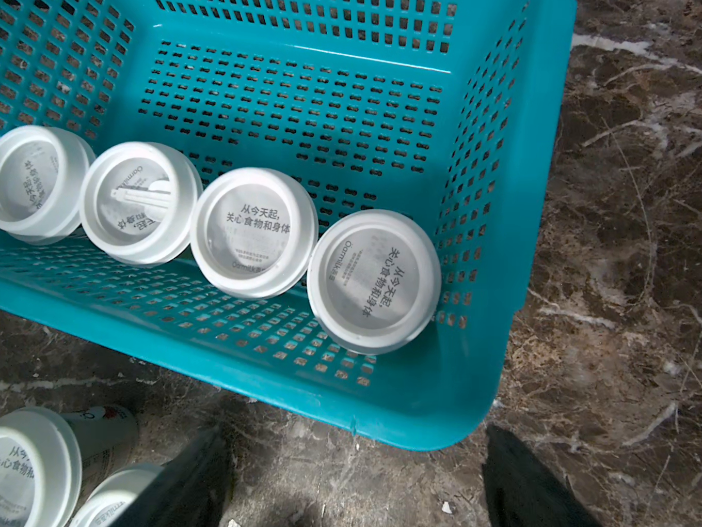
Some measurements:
Check whether the turquoise basket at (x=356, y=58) sits less than 52 centimeters away from the jaw tips.
Yes
